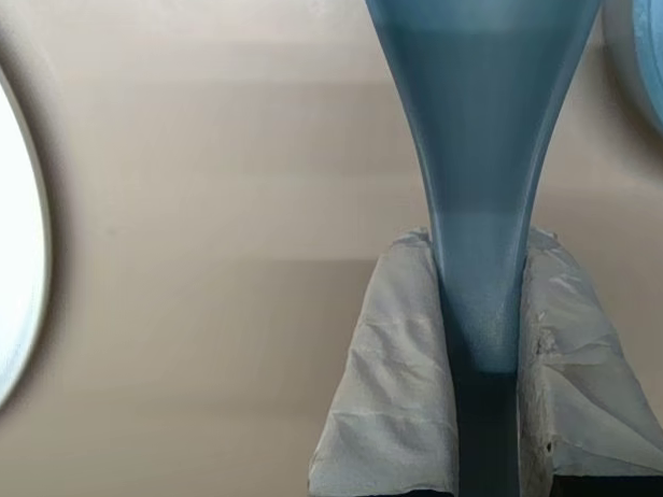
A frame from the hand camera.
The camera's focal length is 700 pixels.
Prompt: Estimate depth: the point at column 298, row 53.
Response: approx. 9.8 inches

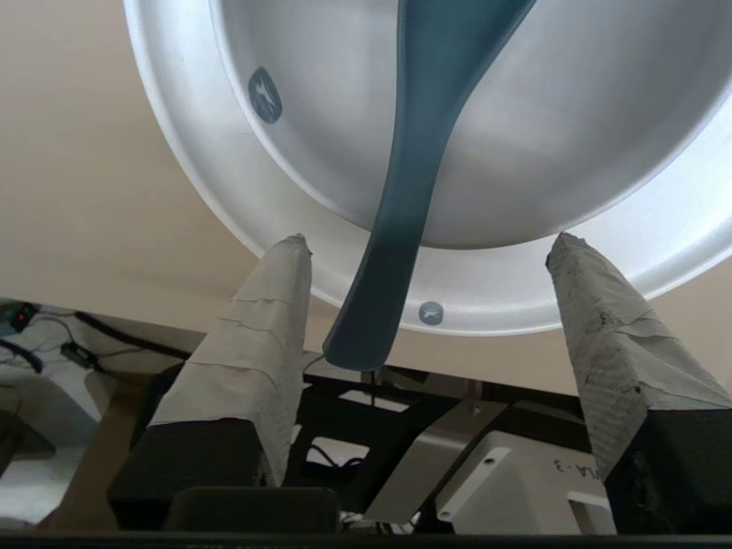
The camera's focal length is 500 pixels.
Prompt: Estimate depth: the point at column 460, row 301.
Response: approx. 9.4 inches

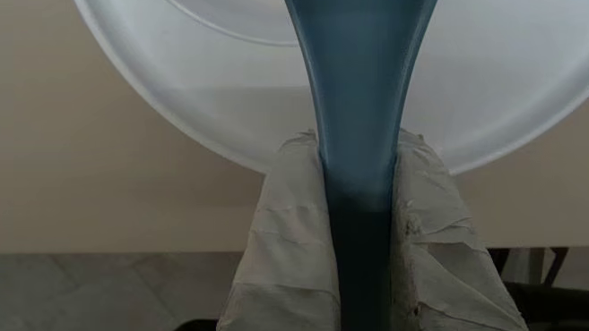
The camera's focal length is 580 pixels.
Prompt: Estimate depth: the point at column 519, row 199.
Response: approx. 12.0 inches

